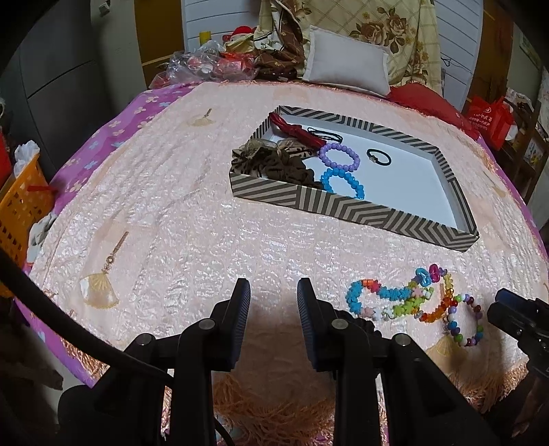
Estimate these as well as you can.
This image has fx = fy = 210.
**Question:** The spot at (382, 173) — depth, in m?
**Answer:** 0.289

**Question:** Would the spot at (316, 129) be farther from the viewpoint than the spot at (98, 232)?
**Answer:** yep

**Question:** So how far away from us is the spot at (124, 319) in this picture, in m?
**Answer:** 0.155

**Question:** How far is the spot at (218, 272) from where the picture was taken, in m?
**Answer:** 0.193

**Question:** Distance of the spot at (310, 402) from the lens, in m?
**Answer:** 0.123

